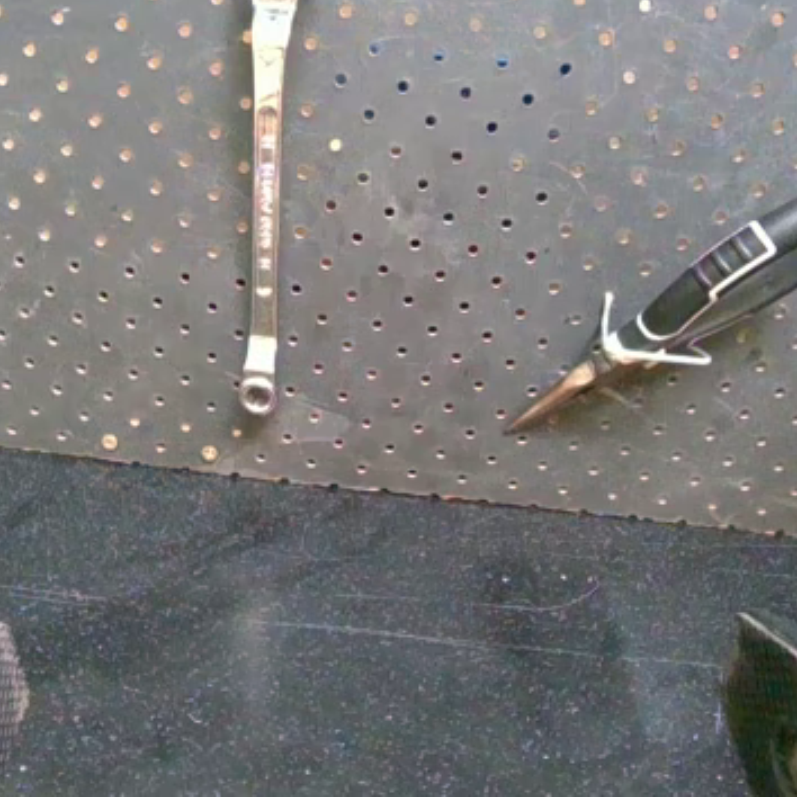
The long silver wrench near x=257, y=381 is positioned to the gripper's left.
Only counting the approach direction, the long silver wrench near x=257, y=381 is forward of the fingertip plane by 232 mm.
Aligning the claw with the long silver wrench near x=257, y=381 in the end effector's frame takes 60 mm left and 73 mm down.
